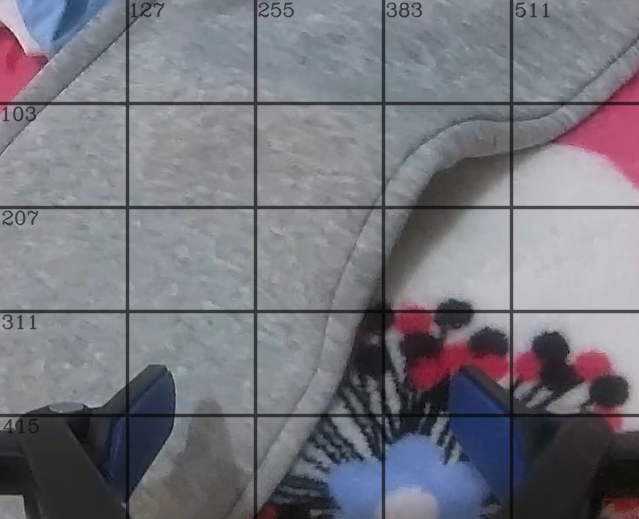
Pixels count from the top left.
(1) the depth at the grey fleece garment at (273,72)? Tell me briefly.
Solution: Close to 224 mm.
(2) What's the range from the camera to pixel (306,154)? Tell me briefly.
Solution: That's 206 mm.
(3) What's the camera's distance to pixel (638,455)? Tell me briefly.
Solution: Approximately 84 mm.
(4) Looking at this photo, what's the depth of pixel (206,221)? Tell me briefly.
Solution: It's 212 mm away.
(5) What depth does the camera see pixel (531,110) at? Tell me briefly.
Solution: 200 mm from the camera.
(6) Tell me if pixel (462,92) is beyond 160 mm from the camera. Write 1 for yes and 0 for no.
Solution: 1
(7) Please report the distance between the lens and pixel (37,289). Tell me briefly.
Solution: Maybe 218 mm.
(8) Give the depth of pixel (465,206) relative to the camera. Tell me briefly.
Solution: About 197 mm from the camera.
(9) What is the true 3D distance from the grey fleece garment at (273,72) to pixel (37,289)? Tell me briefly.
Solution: approx 116 mm
